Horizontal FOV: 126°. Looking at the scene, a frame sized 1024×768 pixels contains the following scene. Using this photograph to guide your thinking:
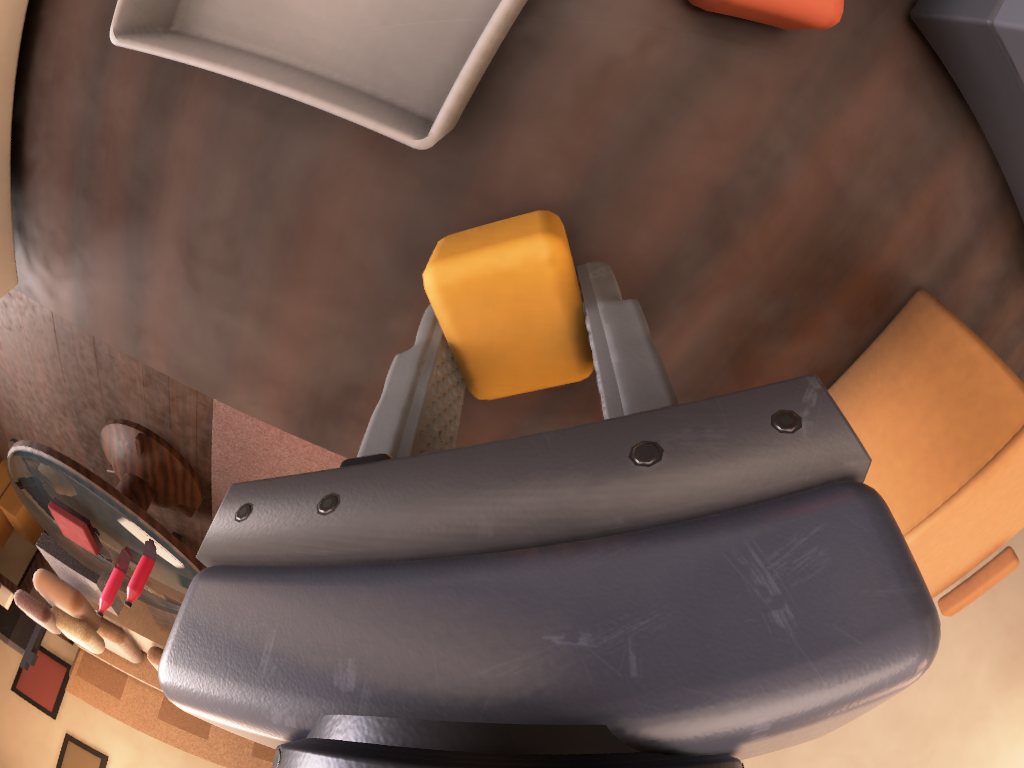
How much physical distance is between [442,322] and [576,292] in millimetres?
37

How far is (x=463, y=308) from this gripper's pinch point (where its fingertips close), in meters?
0.037

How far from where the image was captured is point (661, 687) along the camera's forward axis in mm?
36

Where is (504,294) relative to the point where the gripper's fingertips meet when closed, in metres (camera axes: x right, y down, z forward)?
(-0.005, 0.003, -0.036)

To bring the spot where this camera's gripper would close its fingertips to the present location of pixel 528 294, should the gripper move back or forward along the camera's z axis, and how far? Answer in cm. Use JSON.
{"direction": "back", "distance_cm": 3.6}

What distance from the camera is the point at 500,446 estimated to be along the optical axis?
0.231 feet

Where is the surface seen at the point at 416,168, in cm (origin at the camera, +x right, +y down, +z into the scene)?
(-3.3, -7.5, 14.8)

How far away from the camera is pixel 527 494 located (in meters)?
0.062

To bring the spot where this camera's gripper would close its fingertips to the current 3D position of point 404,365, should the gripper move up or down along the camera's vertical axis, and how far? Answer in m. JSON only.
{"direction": "down", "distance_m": 0.021}

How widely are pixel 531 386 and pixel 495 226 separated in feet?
0.156

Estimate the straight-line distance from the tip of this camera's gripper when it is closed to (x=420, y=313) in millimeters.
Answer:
51

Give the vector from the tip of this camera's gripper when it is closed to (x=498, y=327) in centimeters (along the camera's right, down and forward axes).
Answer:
(-0.7, 1.1, -2.9)

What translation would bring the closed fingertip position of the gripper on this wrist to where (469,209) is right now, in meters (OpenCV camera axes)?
(-0.018, -0.036, 0.004)

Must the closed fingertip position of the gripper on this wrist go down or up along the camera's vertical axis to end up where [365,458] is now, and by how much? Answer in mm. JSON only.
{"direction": "down", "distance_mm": 41}

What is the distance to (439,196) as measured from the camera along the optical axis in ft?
0.508

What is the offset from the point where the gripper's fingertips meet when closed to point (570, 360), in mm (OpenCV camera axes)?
(13, 19, -23)

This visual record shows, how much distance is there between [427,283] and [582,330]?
0.044 m

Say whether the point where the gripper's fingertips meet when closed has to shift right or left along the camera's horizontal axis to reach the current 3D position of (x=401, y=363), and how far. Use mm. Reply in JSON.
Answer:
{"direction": "left", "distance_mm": 34}

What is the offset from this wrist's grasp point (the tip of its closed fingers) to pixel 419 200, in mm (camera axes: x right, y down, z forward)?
(-36, -40, 2)

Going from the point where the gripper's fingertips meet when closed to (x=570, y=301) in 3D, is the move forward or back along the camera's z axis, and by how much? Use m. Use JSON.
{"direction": "back", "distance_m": 0.034}
